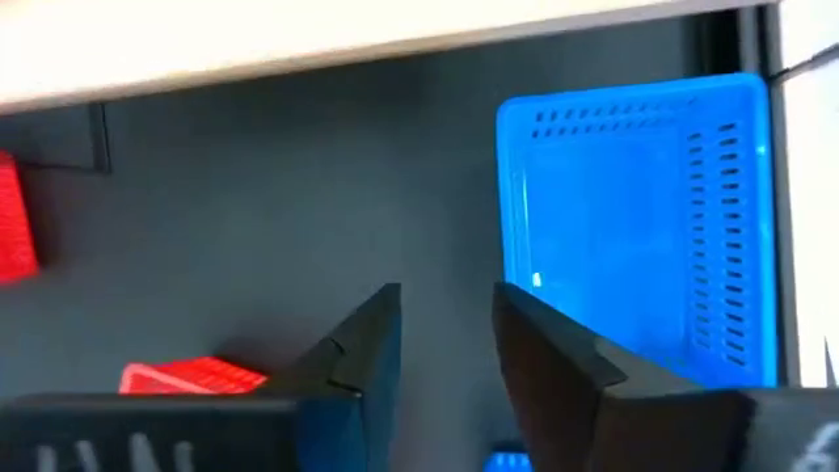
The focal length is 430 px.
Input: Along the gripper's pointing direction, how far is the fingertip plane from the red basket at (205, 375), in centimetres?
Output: 12.7 cm forward.
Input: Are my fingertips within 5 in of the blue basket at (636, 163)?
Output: Nope
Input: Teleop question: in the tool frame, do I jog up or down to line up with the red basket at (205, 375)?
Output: Move the gripper down.
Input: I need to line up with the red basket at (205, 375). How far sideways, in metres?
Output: It comes to 0.146 m left.
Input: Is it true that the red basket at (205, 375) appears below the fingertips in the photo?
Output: Yep.
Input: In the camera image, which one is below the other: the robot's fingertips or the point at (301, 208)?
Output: In the camera image, the robot's fingertips are below the point at (301, 208).
